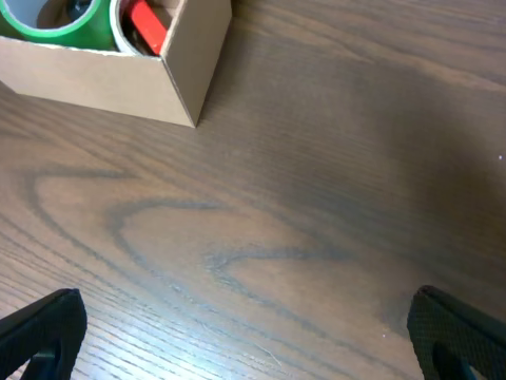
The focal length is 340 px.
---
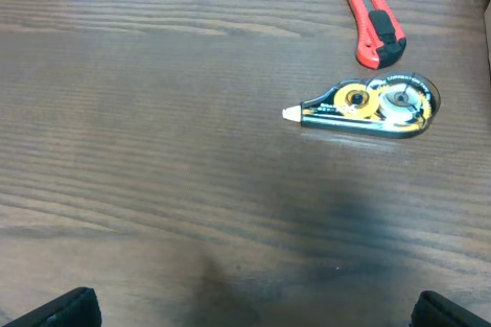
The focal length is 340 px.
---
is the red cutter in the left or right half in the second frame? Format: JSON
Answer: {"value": "right"}
